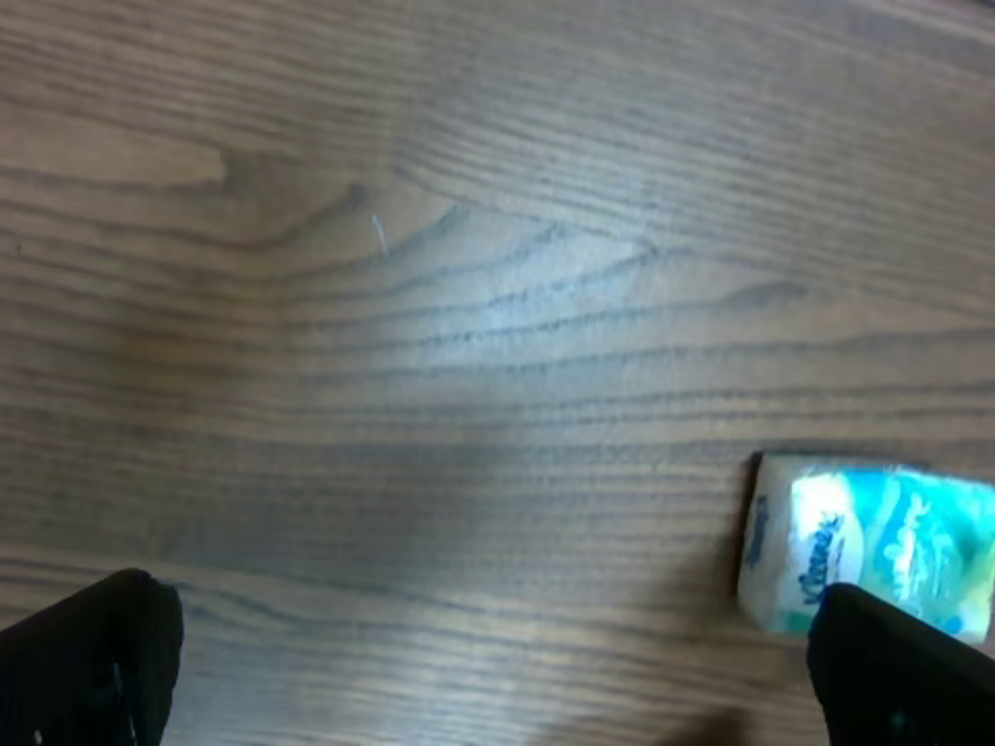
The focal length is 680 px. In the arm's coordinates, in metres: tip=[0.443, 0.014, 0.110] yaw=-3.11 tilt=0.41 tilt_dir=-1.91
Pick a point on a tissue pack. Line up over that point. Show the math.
Tissue pack: at (884, 527)
Where the gripper would land: (426, 452)
Error right in the picture ≈ 0.138 m
Error up in the picture ≈ -0.020 m
Picture right, in the arm's axes = (cos(yaw), sin(yaw)) = (cos(-3.11), sin(-3.11)) = (-1.000, -0.032)
Picture up, in the arm's axes = (-sin(yaw), cos(yaw)) = (0.032, -1.000)
Move = error right × picture right + error up × picture up = 0.138 × (-1.000, -0.032) + (-0.020) × (0.032, -1.000) = (-0.139, 0.016) m
Goal = tip + move = (0.443, 0.014) + (-0.139, 0.016) = (0.304, 0.030) m
Distance to move = √((-0.139)² + 0.016²) = 0.140 m
Lined up to begin with (within 0.02 m)? 0.140 ≥ 0.02, so no
